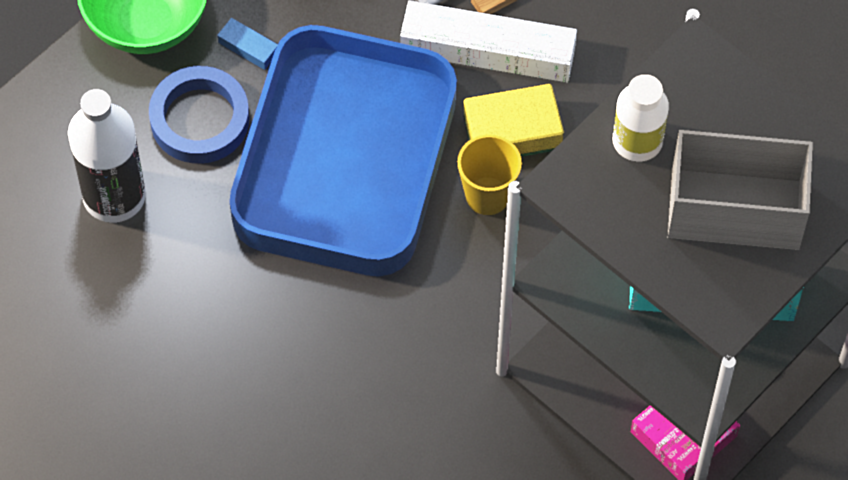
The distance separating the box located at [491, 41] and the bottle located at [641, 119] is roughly 0.6 m.
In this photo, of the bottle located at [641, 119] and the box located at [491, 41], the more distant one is the box.
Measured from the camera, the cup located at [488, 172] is 3.1 m away.
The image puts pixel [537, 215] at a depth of 3.1 m.
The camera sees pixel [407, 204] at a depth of 3.1 m.
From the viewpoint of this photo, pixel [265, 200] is 3.1 m away.
